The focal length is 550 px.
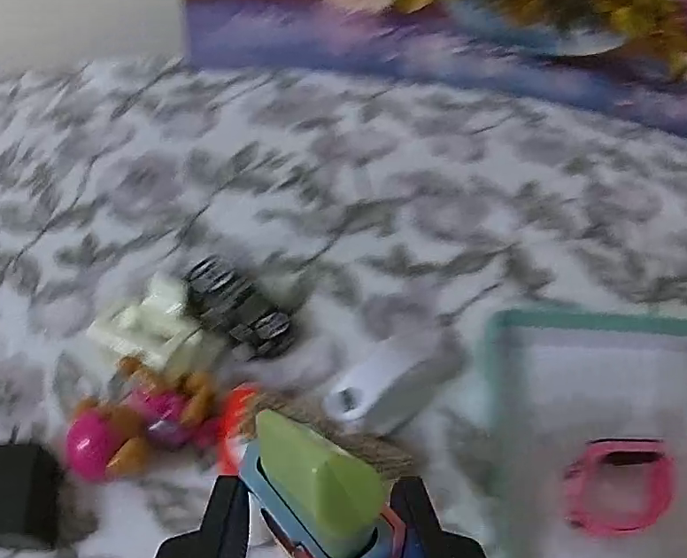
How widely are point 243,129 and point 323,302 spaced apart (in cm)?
18.1

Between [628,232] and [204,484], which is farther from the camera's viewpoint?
[628,232]

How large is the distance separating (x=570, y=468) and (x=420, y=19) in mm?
372

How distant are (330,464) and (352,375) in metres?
0.145

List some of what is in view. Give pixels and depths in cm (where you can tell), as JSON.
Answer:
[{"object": "pink watch band", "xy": [618, 484]}, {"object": "black adapter", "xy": [13, 498], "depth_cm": 20.6}]

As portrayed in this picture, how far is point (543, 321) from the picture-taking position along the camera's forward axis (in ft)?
0.933

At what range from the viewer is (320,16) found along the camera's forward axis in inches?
17.37

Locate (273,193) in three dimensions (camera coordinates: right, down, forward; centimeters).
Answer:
(-4.8, -5.9, 37.0)

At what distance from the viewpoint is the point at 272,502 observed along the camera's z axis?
10.3 centimetres

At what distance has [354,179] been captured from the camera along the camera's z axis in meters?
0.380

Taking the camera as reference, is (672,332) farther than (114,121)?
No

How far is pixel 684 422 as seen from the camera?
0.883ft

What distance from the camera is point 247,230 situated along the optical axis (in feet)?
1.140

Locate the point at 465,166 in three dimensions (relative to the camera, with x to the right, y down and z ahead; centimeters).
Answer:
(9.1, -8.5, 39.5)

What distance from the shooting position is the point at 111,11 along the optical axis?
47.1cm

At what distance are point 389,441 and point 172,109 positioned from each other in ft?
1.096

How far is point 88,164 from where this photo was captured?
0.395m

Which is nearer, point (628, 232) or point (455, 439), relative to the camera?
point (455, 439)
